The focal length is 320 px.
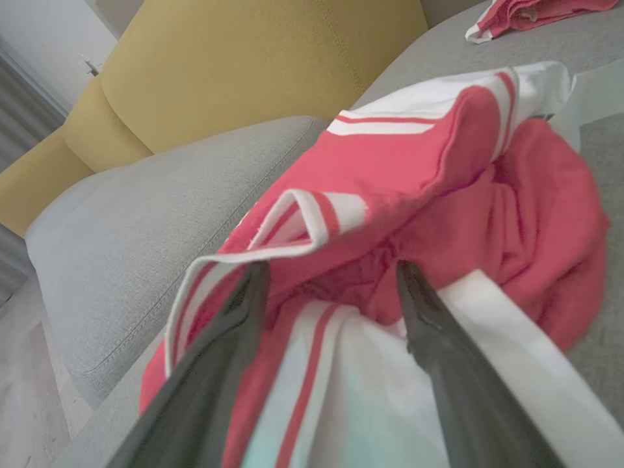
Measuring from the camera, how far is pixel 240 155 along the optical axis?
541 millimetres

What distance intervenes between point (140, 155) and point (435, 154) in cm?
156.7

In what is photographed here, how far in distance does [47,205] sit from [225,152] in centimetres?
220.8

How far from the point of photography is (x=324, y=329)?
97mm

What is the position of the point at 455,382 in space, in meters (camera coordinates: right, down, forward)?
(0.030, 0.031, 0.062)

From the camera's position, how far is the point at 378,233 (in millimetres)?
93

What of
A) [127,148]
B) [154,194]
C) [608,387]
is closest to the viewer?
[608,387]

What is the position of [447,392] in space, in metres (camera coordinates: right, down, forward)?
(0.029, 0.034, 0.063)

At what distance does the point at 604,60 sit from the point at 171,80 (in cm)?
92.3

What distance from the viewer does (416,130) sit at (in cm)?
13.1

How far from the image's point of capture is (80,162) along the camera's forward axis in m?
2.20

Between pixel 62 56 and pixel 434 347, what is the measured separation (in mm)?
2588

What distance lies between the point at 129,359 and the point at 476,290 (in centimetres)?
40.3

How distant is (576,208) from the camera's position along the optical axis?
9.2cm

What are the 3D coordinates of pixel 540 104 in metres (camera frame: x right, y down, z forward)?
(0.087, -0.050, 0.115)

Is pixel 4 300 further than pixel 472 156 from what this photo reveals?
Yes

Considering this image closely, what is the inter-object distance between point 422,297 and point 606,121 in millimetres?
151

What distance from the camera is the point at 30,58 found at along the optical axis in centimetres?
221.3

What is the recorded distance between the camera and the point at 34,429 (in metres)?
1.02

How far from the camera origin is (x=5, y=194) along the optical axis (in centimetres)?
201.2

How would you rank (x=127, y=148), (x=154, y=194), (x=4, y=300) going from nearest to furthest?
1. (x=154, y=194)
2. (x=127, y=148)
3. (x=4, y=300)

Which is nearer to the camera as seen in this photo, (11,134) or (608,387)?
(608,387)

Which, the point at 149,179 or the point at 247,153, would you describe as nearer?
the point at 247,153
